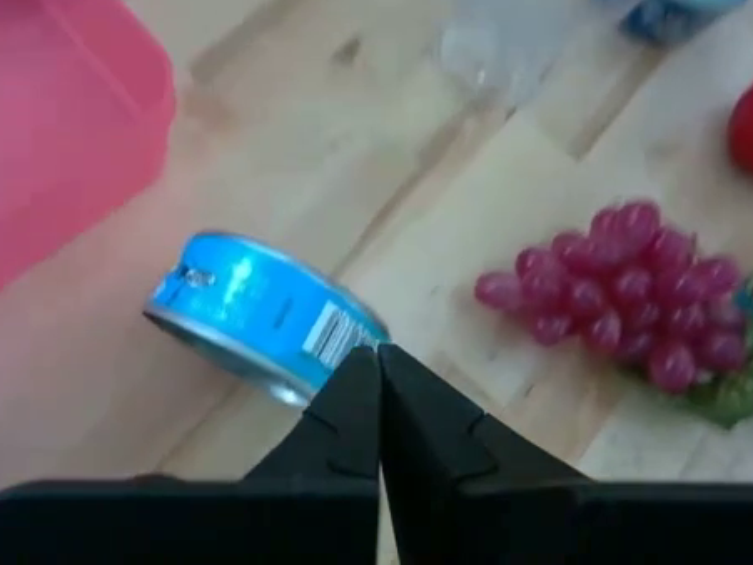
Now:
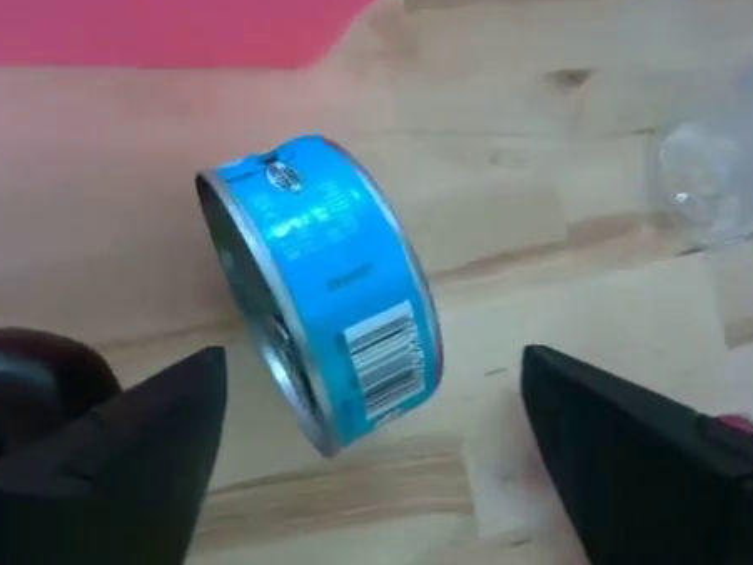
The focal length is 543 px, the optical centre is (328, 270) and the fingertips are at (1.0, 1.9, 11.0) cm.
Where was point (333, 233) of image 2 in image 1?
[253, 294]
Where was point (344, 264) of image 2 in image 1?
[274, 308]
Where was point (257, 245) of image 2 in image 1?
[213, 334]
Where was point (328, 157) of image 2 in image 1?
[218, 246]
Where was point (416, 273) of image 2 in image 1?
[323, 280]
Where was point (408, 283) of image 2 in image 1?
[321, 290]
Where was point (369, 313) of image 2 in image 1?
[310, 326]
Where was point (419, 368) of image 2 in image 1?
[366, 334]
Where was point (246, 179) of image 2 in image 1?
[177, 295]
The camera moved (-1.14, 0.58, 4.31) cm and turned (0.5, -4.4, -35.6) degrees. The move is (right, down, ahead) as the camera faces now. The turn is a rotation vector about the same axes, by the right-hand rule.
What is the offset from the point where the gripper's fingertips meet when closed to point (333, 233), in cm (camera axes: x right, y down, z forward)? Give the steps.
In image 1: (253, 294)
Lens distortion: small
Without the rotation = (253, 294) rotated by (-0.5, 4.4, 35.6) degrees = (291, 263)
Shift in x = 291 - 333 = -42 px
Pixels from centre = 291 - 328 = -37 px
Depth = (focal length * move right - pixels from centre * move ahead) / shift = (543 * (-1.14) - (-37) * 4.31) / (-42) = (-619.02 - (-159.47)) / (-42) = -459.55 / (-42) = 10.9 cm
Right of the camera = (x - centre x) * depth / focal length = (333 - 328) * 10.9 / 543 = 0.1 cm
Down from the camera = (y - centre y) * depth / focal length = (233 - 270) * 10.9 / 543 = -0.7 cm
Offset = (right, down, depth) - fingertips = (0.1, -0.7, 10.9) - (1.0, 1.9, 11.0) = (-0.9, -2.6, -0.1) cm
Between the fingers? no
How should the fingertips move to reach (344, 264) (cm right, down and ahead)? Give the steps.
In image 1: (274, 308)
Lens distortion: small
Without the rotation = (274, 308) rotated by (-0.5, 4.4, 35.6) degrees = (300, 286)
Shift in x = 300 - 344 = -44 px
Pixels from centre = 300 - 328 = -28 px
Depth = (focal length * move right - pixels from centre * move ahead) / shift = (543 * (-1.14) - (-28) * 4.31) / (-44) = (-619.02 - (-120.68)) / (-44) = -498.34 / (-44) = 11.3 cm
Right of the camera = (x - centre x) * depth / focal length = (344 - 328) * 11.3 / 543 = 0.3 cm
Down from the camera = (y - centre y) * depth / focal length = (264 - 270) * 11.3 / 543 = -0.1 cm
Offset = (right, down, depth) - fingertips = (0.3, -0.1, 11.3) - (1.0, 1.9, 11.0) = (-0.7, -2.0, 0.3) cm
Between the fingers? maybe
